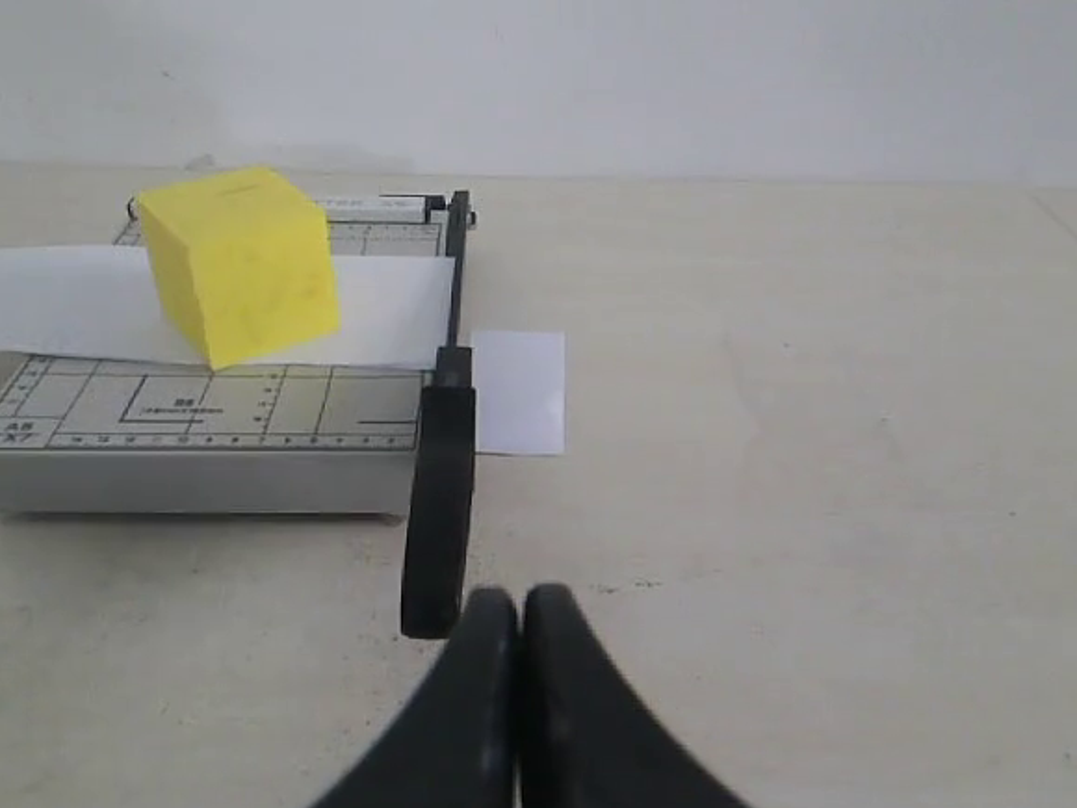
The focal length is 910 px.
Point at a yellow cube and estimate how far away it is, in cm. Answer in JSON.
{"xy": [236, 240], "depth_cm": 37.2}
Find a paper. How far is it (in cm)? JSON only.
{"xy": [517, 363], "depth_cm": 47.4}
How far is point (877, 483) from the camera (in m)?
0.401
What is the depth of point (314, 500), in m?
0.369
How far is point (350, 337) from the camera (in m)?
0.421
